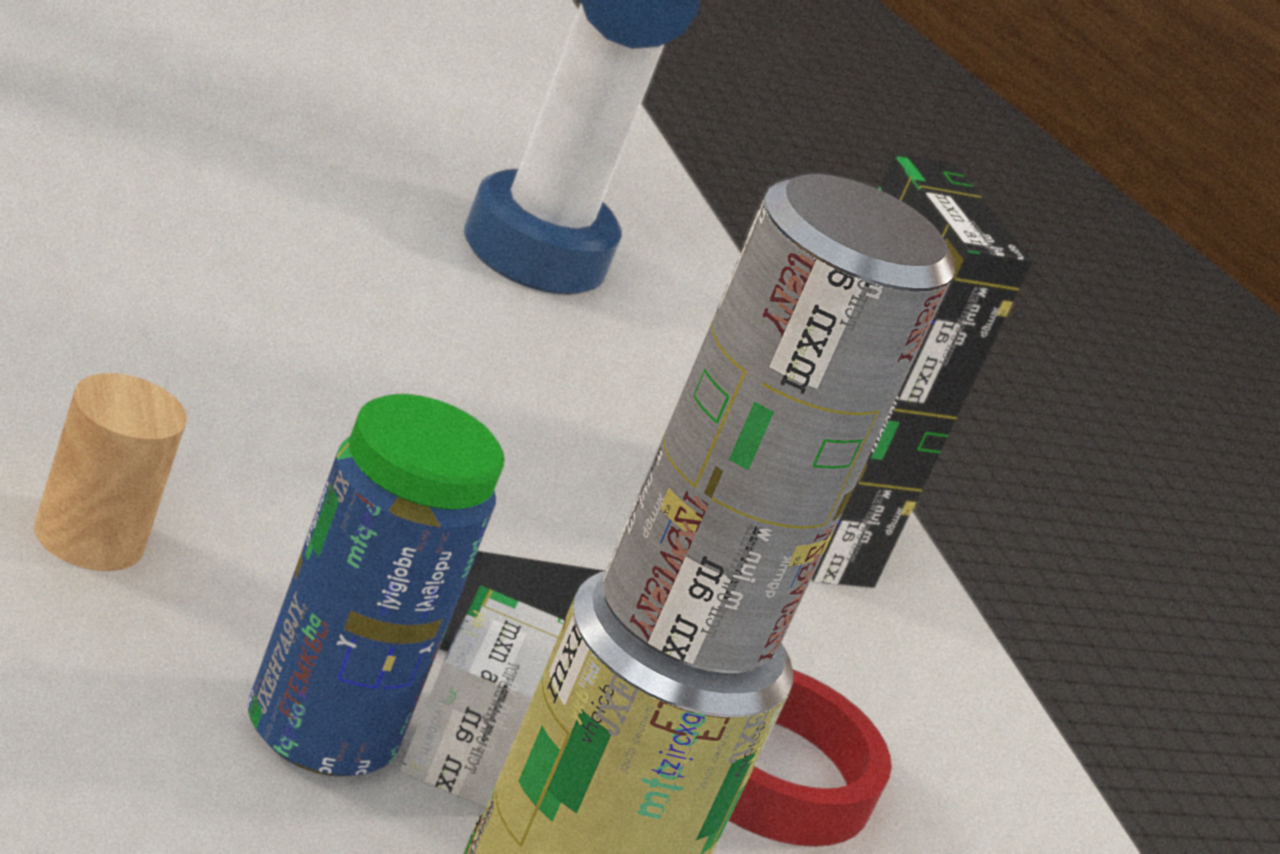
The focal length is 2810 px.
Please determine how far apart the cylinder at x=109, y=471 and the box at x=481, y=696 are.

My estimate is 18.3 cm.

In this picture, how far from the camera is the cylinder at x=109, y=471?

The cylinder at x=109, y=471 sits about 115.4 cm away.

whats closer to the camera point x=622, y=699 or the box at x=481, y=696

Point x=622, y=699 is closer.

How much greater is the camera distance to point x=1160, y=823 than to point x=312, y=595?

About 155.8 cm.

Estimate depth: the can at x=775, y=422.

That's 73.0 cm.

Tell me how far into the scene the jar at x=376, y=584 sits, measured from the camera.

Roughly 106.6 cm.

